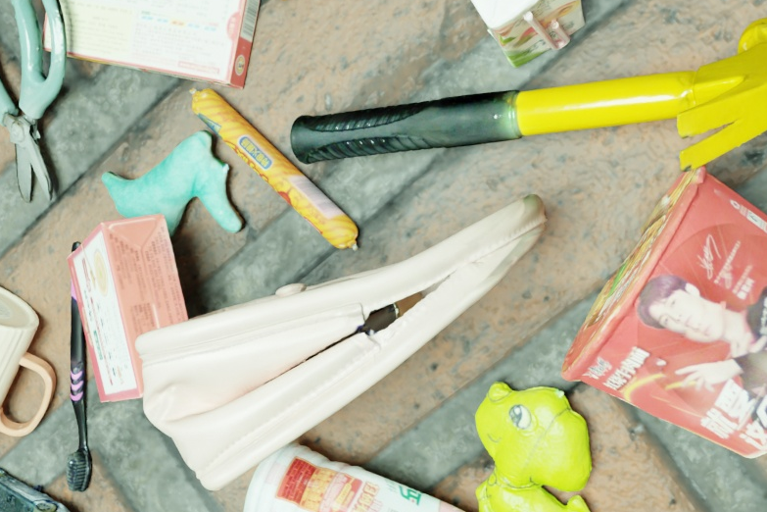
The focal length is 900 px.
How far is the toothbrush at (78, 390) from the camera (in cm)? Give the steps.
Edges: (73, 289), (72, 491)
Actual size parallel to the image plane ≈ 15.1 cm
Size in pixels = sqrt((73 - 72)^2 + (491 - 289)^2) = 202 px
Distance = focal length * actual size / size in pixels = 900 * 15.1 / 202 = 67.3 cm
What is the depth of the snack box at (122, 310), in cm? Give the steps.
Edges: (100, 224), (139, 398)
Actual size parallel to the image plane ≈ 12.3 cm
Size in pixels = sqrt((139 - 100)^2 + (398 - 224)^2) = 178 px
Distance = focal length * actual size / size in pixels = 900 * 12.3 / 178 = 62.2 cm
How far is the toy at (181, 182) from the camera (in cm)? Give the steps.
Edges: (119, 214), (229, 166)
Actual size parallel to the image plane ≈ 8.4 cm
Size in pixels = sqrt((229 - 119)^2 + (214 - 166)^2) = 120 px
Distance = focal length * actual size / size in pixels = 900 * 8.4 / 120 = 63.0 cm
